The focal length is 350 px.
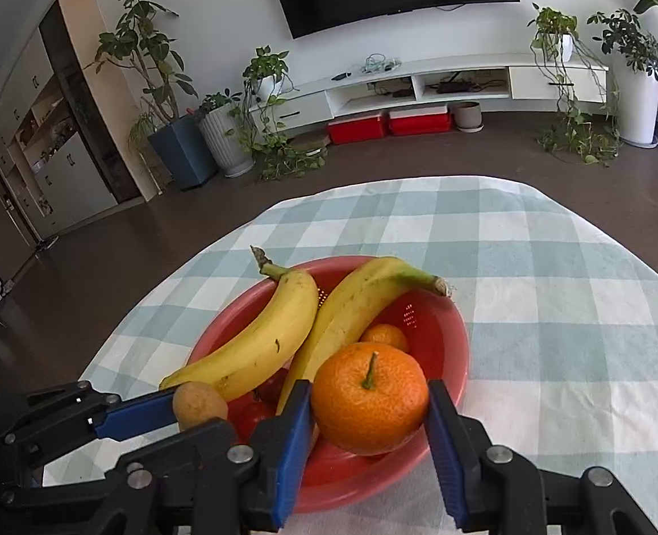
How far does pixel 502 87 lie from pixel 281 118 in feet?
4.20

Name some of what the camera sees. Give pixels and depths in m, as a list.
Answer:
- soft checked cloth (565, 304): 0.236 m
- stemmed mandarin (369, 398): 0.097 m

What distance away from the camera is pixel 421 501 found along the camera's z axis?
166 millimetres

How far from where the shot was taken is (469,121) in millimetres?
1729

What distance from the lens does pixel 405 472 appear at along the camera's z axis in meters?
0.14

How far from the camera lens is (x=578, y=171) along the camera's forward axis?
3.973ft

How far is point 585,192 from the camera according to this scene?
3.598ft

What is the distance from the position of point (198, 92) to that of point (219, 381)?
262.5cm

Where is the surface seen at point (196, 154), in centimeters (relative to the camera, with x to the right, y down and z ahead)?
(-97.0, -83.0, 231.9)

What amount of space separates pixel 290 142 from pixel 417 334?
2164 mm

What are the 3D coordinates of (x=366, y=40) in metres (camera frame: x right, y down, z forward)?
(0.181, -1.383, 1.782)

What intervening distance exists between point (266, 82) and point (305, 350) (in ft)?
6.86

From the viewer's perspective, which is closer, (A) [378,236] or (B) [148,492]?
(B) [148,492]

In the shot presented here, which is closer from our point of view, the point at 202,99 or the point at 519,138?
the point at 519,138

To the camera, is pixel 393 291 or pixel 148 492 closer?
pixel 148 492

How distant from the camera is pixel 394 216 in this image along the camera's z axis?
0.41 metres

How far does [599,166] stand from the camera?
1.20 metres

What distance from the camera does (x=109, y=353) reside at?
15.36 inches
